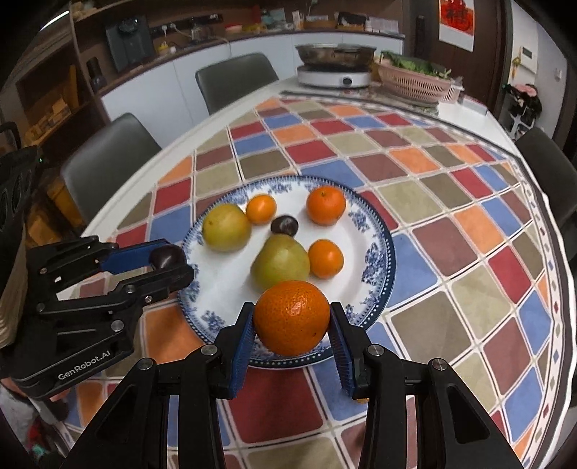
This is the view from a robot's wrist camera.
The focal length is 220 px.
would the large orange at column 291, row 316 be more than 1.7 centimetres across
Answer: Yes
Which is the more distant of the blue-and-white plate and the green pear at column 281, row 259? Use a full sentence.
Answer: Comparing the blue-and-white plate with the green pear at column 281, row 259, the object at greater depth is the blue-and-white plate.
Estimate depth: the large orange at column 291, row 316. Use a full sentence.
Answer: The large orange at column 291, row 316 sits 9.5 centimetres from the camera.
